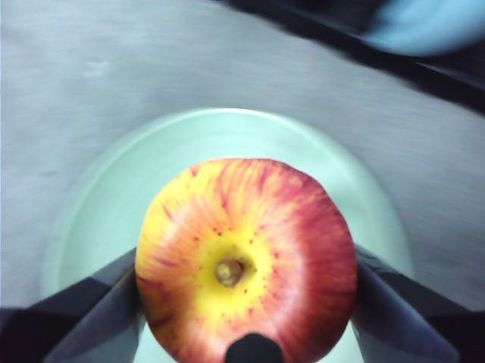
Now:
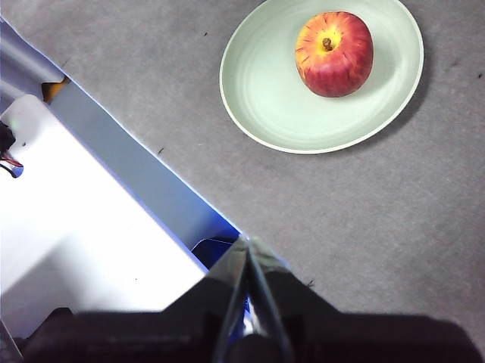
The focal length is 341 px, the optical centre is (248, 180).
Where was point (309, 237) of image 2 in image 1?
out of view
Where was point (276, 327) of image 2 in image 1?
on the gripper
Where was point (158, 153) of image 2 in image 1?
out of view
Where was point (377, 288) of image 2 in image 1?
out of view
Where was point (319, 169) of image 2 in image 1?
out of view
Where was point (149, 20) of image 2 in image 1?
out of view
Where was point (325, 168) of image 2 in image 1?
out of view
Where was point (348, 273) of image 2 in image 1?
out of view
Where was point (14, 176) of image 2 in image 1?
out of view
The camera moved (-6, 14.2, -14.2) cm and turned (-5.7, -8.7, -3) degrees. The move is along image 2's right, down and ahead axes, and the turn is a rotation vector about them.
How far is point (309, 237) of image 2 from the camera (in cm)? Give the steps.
Match in image 1: out of view, so can't triangulate
Depth ≈ 31.5 cm
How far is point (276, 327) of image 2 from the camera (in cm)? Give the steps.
Match in image 1: it moves with the camera, so can't triangulate
Depth ≈ 8.0 cm
